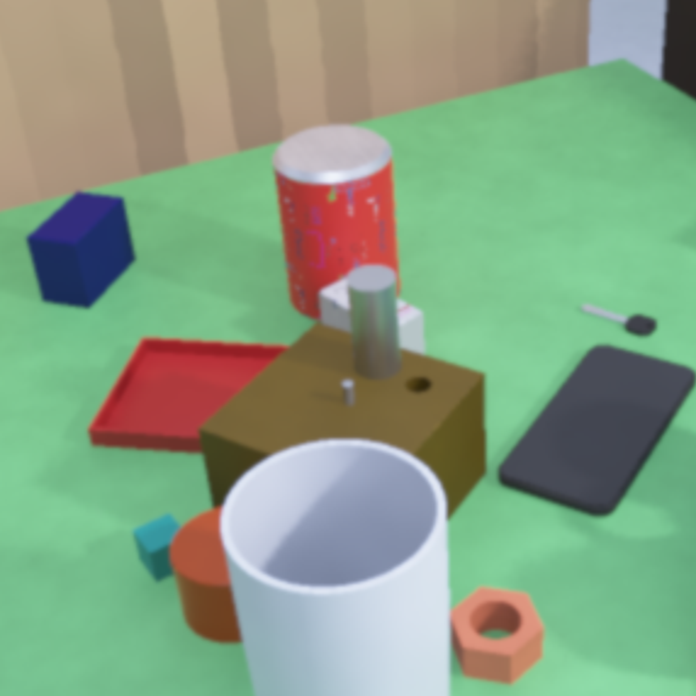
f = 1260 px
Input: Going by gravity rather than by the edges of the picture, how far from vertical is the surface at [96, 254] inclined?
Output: Approximately 0°
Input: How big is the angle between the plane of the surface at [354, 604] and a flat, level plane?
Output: Approximately 90°
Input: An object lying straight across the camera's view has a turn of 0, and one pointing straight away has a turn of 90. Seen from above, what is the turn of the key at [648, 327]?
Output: Approximately 36°
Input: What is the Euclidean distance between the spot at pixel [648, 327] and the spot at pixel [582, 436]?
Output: Approximately 0.124 metres
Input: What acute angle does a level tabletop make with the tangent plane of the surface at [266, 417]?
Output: Approximately 0°
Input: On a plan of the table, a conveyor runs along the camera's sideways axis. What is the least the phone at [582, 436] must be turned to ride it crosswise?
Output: Approximately 35°
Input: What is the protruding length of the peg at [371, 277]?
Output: Approximately 0.055 metres
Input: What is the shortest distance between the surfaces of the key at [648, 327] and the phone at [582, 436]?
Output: Approximately 0.025 metres
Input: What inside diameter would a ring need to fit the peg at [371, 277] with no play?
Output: Approximately 0.025 metres
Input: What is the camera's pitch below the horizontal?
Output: Approximately 35°
